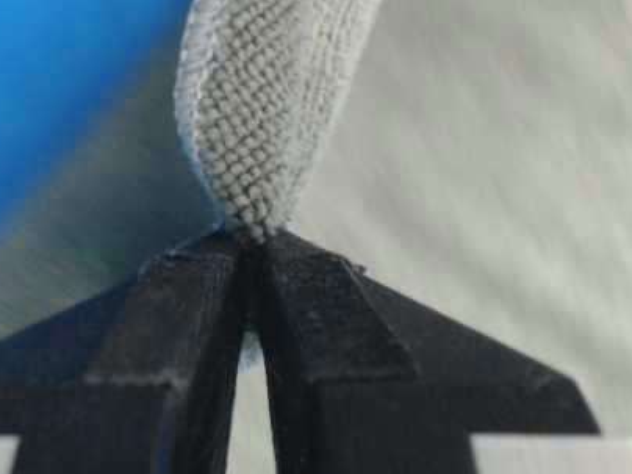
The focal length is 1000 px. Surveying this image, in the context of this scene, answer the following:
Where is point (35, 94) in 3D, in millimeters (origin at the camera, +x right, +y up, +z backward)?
(-99, 51, -346)

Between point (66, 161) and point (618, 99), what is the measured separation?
0.22 m

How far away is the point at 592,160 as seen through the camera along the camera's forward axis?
0.40m

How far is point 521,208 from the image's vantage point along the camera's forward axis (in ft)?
1.27

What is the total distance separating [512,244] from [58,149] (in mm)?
173

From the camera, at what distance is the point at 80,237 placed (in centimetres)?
33.6

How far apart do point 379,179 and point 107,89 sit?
105mm

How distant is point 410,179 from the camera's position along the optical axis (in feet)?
1.24

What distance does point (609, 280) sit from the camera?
396mm

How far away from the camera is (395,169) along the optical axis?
1.232ft

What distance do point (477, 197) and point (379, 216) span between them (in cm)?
4.1

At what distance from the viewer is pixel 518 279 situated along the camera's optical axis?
15.12 inches

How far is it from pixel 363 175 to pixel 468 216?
0.144 feet

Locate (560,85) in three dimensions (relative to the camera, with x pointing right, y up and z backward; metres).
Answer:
(0.096, 0.060, -0.400)

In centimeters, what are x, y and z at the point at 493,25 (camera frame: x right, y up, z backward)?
(6.9, 8.2, -39.4)

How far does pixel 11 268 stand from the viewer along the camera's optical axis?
12.83 inches

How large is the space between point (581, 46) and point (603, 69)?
13 mm

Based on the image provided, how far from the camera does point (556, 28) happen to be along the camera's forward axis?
402 mm
